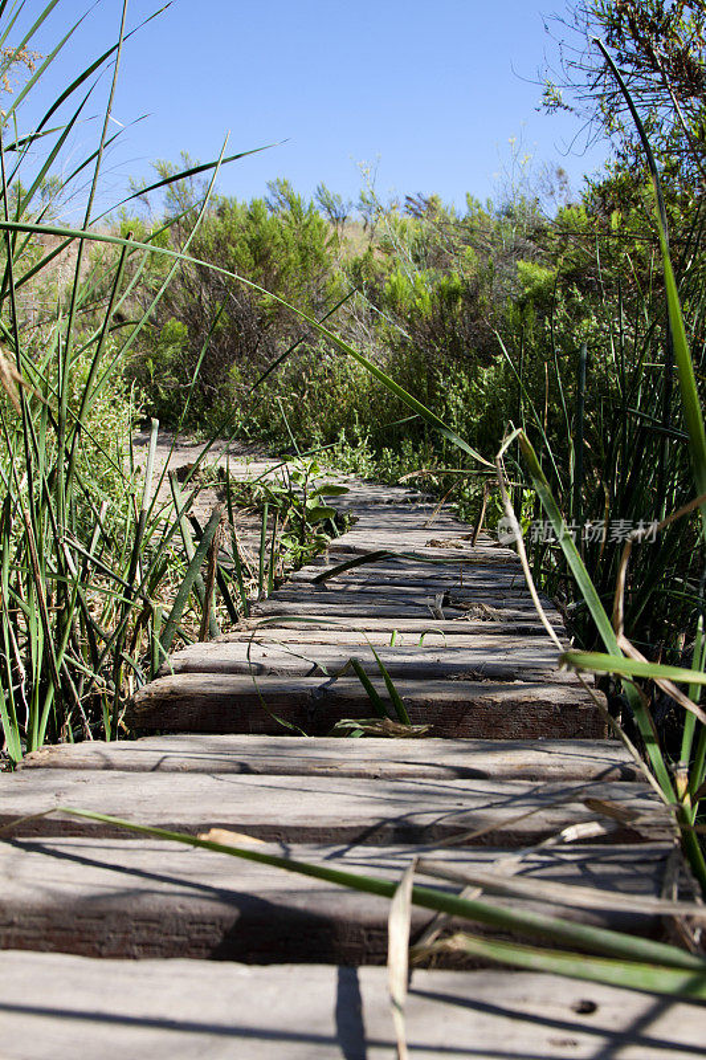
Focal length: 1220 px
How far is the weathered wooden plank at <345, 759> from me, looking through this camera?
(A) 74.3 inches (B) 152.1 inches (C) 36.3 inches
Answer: A
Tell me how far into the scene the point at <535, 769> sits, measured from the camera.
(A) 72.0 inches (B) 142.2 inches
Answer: A
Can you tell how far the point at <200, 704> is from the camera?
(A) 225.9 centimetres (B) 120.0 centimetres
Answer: A
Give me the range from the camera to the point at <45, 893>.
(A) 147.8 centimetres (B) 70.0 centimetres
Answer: A
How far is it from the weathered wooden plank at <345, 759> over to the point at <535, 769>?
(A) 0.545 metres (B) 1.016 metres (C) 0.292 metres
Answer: C
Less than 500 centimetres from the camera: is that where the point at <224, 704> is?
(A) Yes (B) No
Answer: A
